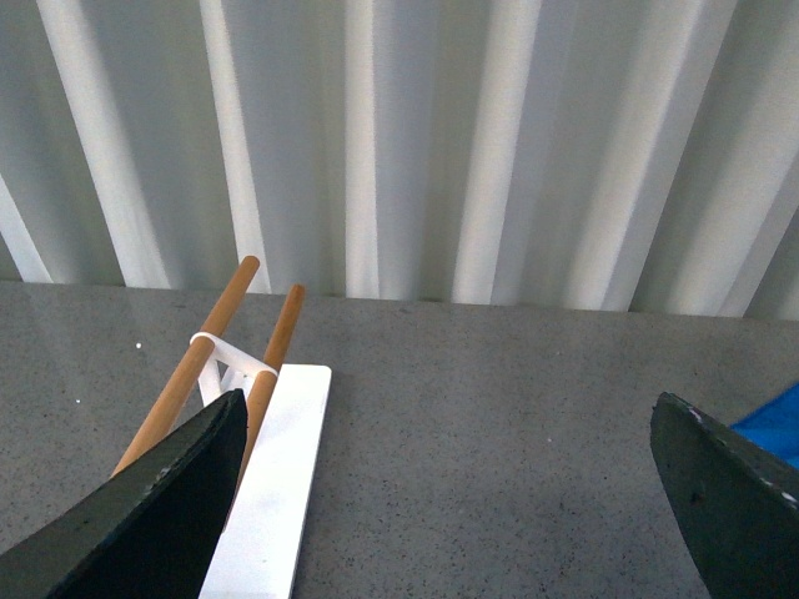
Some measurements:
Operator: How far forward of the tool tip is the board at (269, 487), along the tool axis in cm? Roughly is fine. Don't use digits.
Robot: twenty centimetres
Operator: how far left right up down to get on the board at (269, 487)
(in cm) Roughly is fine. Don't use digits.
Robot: left by eleven centimetres, then down by twenty-six centimetres
